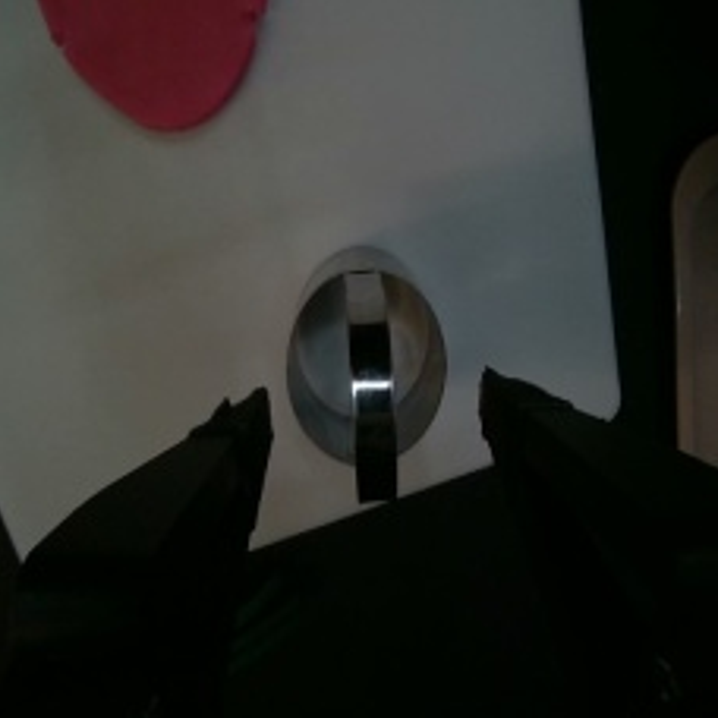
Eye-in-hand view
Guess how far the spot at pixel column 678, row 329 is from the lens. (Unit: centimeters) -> 21.1
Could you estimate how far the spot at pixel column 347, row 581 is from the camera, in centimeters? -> 23.9
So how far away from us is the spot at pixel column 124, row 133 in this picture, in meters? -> 0.194
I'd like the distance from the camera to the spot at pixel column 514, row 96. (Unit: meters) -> 0.195
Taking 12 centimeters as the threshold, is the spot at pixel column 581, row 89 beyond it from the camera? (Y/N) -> Y
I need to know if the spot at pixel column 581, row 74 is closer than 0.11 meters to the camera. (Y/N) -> N
